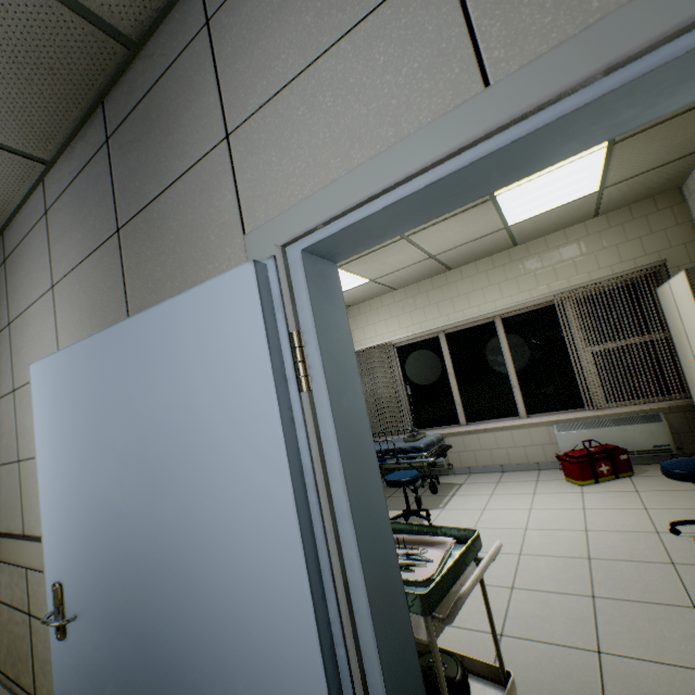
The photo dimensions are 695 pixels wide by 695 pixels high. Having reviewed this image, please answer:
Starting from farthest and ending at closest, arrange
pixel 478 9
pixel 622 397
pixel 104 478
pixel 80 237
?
pixel 622 397 → pixel 80 237 → pixel 104 478 → pixel 478 9

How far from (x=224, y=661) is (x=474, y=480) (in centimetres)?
487

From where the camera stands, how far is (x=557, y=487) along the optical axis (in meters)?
4.29

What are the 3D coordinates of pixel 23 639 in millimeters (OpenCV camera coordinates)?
(-2148, 1932, 2303)

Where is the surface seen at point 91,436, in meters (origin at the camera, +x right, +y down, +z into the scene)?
(-1.03, 0.36, 1.40)

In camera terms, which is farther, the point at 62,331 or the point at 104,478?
the point at 62,331

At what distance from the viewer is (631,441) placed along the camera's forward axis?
442 cm

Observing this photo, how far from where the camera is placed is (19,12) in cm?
134

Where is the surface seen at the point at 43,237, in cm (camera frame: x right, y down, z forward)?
(-190, -69, 218)

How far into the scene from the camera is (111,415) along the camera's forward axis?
52.7 inches

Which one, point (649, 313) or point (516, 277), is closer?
point (649, 313)

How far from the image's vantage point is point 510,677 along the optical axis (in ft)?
4.78

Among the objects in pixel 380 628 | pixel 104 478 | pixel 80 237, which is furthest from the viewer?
pixel 80 237

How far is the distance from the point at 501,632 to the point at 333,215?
103 inches

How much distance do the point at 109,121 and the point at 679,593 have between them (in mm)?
4225

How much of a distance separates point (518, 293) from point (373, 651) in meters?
5.27

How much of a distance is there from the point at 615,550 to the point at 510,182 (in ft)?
10.6

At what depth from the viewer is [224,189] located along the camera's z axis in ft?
4.13

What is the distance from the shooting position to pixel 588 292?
15.4 ft

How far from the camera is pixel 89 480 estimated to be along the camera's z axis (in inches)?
54.9

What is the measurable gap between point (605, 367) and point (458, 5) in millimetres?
5268

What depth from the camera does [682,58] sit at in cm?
61

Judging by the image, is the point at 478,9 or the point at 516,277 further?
the point at 516,277
